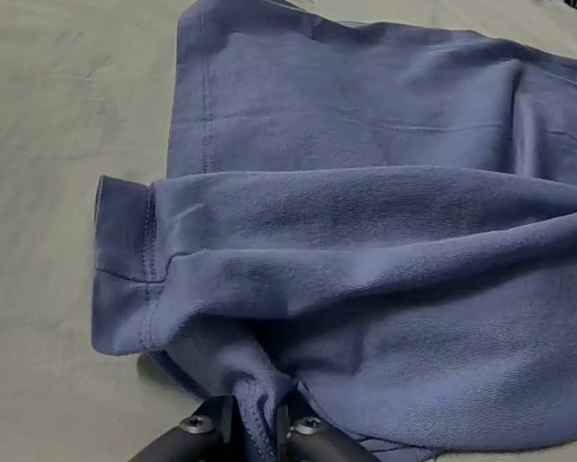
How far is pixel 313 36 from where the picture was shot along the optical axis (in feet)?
0.762

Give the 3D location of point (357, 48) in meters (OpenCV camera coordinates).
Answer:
(0.048, -0.122, 0.237)

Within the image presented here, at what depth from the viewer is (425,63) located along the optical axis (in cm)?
23.5

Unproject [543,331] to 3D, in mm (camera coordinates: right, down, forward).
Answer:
(90, 34, 112)

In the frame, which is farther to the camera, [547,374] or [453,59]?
[453,59]

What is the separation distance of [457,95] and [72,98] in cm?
22.7

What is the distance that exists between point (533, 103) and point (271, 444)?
261 millimetres

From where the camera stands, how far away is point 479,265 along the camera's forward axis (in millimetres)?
120

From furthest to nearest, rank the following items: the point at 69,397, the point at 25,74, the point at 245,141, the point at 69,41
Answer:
the point at 69,41 → the point at 25,74 → the point at 245,141 → the point at 69,397

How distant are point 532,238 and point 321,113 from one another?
109 millimetres

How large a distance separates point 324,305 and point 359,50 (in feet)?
0.634

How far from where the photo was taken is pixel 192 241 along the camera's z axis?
12.1 centimetres

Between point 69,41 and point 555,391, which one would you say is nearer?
point 555,391

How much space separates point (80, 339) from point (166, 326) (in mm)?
30

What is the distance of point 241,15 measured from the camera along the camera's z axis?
8.67 inches

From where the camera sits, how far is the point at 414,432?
0.324 ft

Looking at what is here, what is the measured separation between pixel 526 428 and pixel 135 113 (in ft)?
0.685

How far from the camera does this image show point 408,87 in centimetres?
21.0

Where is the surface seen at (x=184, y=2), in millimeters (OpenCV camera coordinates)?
(-88, -203, 291)

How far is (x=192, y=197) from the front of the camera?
12.9 centimetres

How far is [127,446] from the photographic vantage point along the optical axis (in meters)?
0.086

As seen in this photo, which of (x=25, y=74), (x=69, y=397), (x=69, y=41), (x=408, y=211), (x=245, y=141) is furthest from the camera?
(x=69, y=41)

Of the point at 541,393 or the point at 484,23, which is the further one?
the point at 484,23
